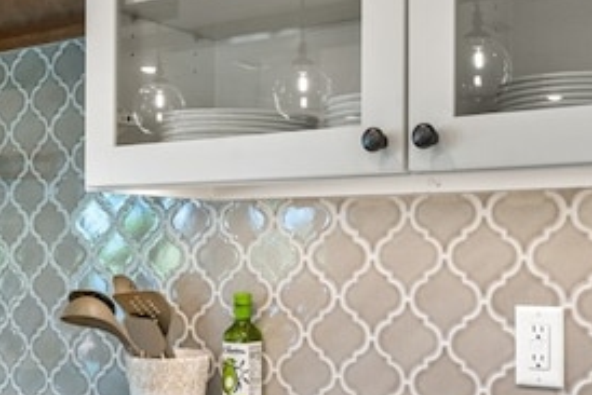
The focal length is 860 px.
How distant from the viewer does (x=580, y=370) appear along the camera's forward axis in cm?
125

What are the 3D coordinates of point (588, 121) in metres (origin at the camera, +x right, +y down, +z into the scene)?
(0.33, -0.08, 0.96)

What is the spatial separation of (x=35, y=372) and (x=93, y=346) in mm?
189

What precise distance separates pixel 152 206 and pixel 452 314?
684mm

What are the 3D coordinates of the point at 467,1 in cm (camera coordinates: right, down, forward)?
(21, -24, 107)

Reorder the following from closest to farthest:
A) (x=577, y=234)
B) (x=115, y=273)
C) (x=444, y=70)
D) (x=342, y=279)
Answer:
(x=444, y=70)
(x=577, y=234)
(x=342, y=279)
(x=115, y=273)

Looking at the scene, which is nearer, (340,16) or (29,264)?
(340,16)

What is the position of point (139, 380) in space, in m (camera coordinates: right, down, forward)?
(-0.27, 0.32, 1.51)

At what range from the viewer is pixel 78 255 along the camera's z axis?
1.87 metres

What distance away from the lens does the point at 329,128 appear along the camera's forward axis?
3.82 ft

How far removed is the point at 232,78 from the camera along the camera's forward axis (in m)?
1.32

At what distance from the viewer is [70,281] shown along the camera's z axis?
1.88 meters

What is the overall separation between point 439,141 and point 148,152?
0.49m

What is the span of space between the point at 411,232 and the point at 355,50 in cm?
39

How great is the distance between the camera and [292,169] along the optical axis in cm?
118

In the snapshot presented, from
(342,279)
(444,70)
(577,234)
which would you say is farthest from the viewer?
(342,279)

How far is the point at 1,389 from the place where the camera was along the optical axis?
1.97 meters

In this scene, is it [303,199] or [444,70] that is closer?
[444,70]

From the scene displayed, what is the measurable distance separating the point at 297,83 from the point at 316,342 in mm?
502

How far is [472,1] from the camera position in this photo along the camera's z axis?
1.07 metres

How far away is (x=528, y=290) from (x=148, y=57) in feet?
2.30

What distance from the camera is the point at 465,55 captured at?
1.06 m

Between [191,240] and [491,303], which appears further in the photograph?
[191,240]
